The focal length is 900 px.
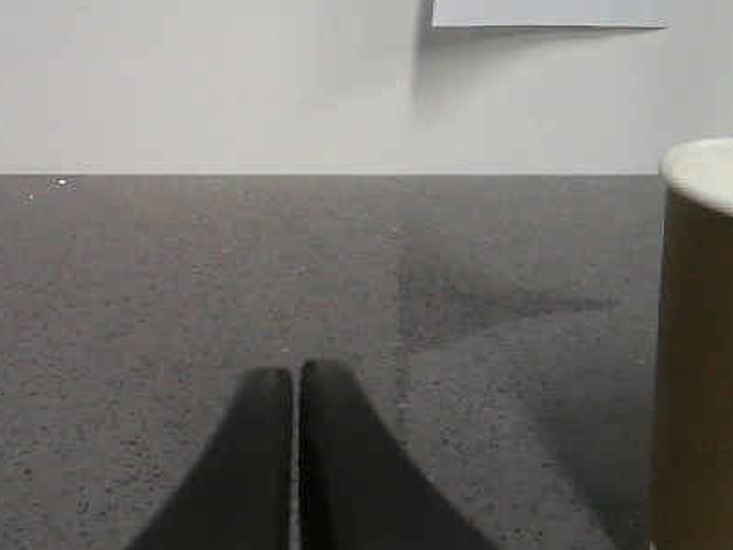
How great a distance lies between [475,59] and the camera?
2.176 ft

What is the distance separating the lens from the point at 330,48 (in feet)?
2.103

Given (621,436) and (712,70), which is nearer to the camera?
(621,436)

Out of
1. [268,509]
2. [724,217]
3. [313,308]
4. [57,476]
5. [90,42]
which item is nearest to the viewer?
[268,509]

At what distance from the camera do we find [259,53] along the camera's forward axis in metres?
0.636

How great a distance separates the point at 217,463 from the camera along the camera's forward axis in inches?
3.56

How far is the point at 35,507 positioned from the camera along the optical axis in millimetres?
295

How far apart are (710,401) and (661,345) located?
0.028m

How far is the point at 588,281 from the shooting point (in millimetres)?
520

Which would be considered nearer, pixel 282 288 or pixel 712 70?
pixel 282 288

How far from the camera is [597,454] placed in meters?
0.354

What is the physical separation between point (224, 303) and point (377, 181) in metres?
0.250

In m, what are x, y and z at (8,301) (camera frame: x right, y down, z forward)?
(-0.176, 0.013, 0.435)

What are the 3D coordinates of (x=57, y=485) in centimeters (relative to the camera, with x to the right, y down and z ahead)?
(-10.4, 7.1, 30.5)

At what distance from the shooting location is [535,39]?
26.25 inches

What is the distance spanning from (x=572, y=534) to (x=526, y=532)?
0.57 inches

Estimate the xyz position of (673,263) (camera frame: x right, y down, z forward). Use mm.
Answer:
(83, -4, 256)

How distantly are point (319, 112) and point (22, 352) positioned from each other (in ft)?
1.096

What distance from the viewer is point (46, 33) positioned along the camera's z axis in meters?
0.606

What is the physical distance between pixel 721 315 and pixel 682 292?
0.054 ft

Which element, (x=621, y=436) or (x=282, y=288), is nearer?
(x=621, y=436)

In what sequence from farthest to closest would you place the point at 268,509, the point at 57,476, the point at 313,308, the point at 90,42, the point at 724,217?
the point at 90,42, the point at 313,308, the point at 57,476, the point at 724,217, the point at 268,509

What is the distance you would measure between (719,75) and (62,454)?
581 millimetres
